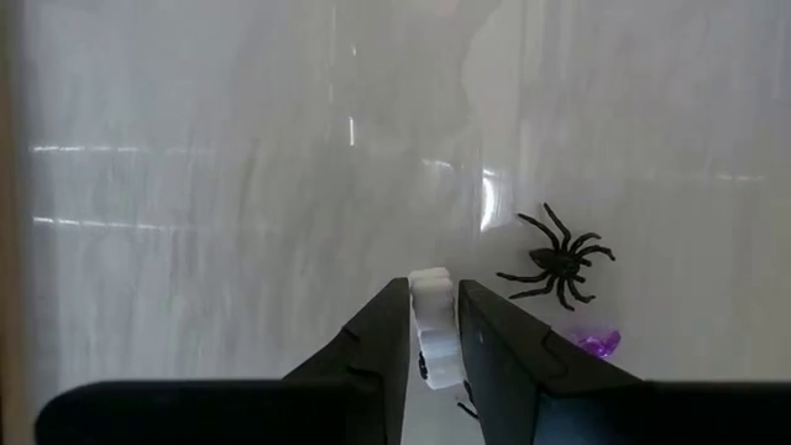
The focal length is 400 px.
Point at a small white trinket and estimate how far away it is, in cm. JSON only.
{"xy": [433, 328], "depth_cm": 11.5}
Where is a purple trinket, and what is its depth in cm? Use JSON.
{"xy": [598, 341], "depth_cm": 12.2}
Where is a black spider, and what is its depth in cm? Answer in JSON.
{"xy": [559, 260], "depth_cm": 11.9}
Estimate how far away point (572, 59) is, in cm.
11.7
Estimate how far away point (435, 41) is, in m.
0.11
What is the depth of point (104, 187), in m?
0.11
